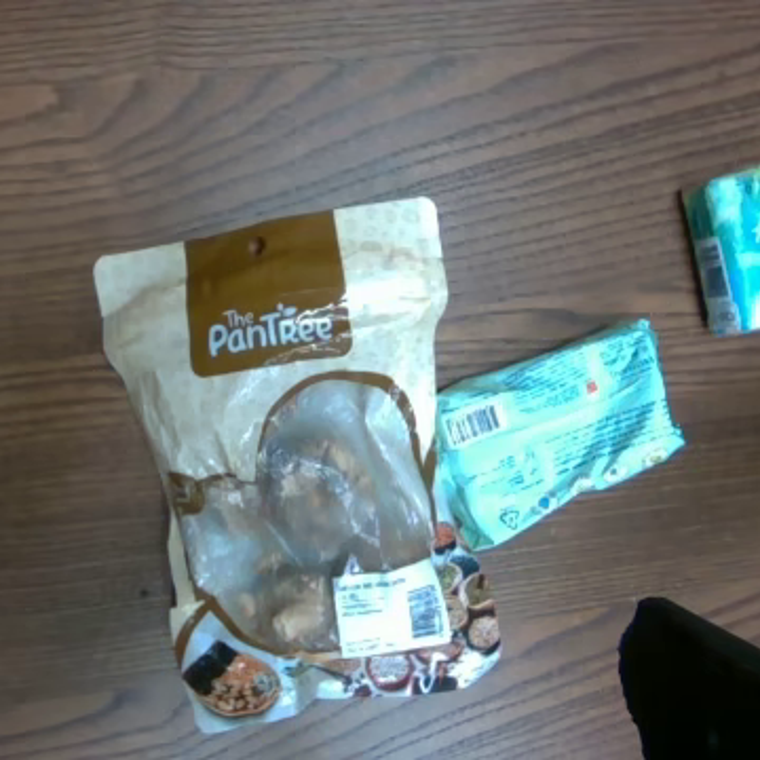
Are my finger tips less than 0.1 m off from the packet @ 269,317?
no
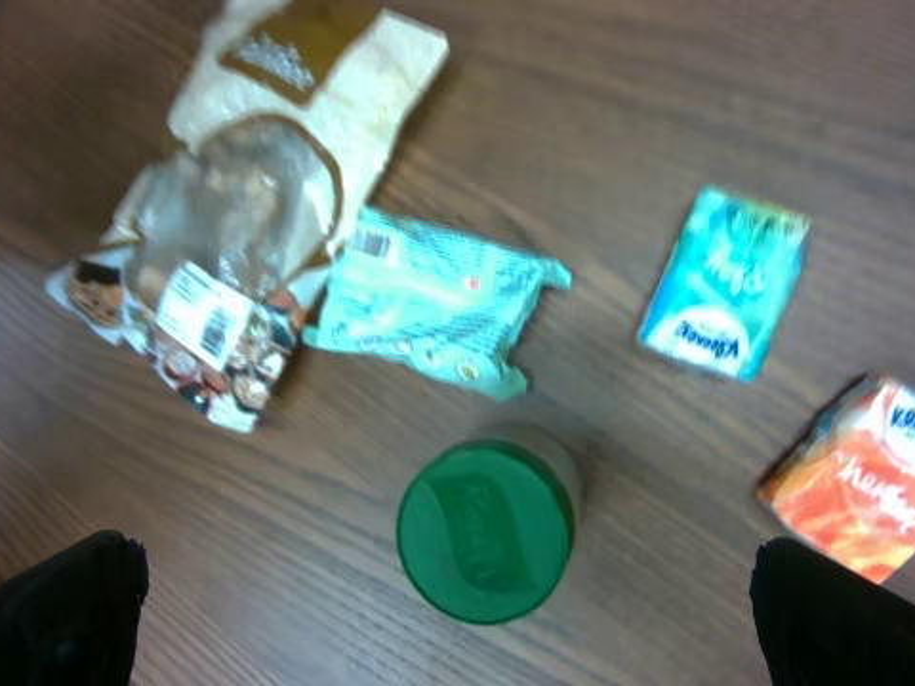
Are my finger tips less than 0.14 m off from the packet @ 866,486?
no
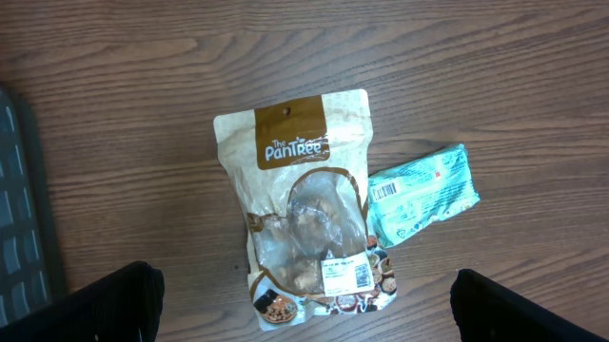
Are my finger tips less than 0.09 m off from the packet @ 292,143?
no
